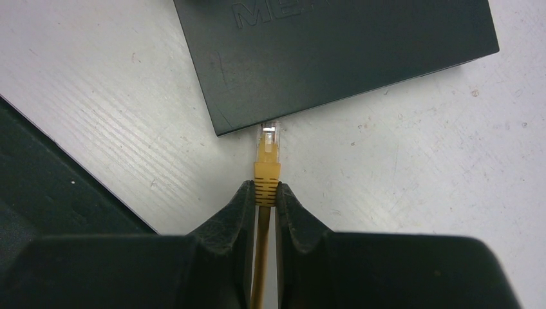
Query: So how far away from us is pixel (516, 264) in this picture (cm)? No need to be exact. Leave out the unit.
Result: 19
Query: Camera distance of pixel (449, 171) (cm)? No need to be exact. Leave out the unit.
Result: 17
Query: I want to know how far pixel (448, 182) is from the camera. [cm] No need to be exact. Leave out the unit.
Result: 18
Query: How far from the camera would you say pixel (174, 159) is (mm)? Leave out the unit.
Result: 149
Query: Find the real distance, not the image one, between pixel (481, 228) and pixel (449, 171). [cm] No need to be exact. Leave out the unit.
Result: 5
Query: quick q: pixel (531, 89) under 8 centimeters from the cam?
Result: no
